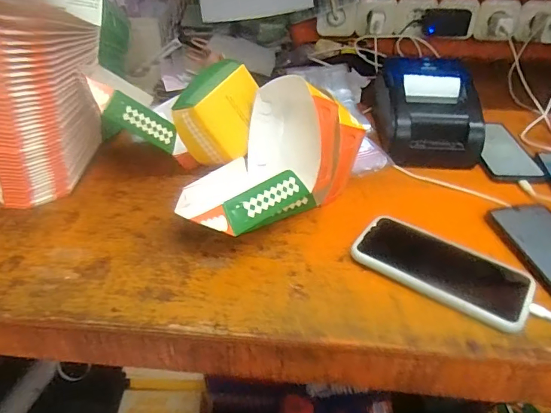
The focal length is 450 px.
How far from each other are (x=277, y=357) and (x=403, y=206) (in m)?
0.263

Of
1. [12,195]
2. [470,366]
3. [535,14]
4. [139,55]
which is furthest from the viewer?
[535,14]

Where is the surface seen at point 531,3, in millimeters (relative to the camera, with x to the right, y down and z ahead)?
(541, -429, 938)

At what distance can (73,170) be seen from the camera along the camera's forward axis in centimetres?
57.9

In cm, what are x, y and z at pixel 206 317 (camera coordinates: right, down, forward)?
(-6.3, 10.2, 41.7)

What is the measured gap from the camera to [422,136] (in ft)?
2.061

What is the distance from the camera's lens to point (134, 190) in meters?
0.584

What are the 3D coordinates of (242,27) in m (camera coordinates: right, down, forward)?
(-0.069, -0.376, 0.934)

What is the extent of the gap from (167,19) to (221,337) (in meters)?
0.678

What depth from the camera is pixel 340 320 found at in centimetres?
41.8

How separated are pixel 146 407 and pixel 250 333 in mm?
735

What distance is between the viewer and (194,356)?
1.385 feet

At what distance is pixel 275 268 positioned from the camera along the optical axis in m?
0.471

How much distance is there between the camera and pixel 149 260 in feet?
1.566

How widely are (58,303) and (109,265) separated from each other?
0.201 ft

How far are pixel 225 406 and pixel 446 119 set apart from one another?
78.8cm

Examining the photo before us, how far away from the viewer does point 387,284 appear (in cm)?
45.6

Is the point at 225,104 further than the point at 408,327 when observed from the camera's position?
Yes

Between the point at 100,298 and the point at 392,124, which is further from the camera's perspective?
the point at 392,124

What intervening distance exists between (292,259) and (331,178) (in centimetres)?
11.1

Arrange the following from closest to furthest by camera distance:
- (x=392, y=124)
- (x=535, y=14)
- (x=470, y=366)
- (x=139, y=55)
(x=470, y=366) < (x=392, y=124) < (x=139, y=55) < (x=535, y=14)

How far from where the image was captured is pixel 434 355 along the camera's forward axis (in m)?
0.399

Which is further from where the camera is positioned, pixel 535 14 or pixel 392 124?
pixel 535 14
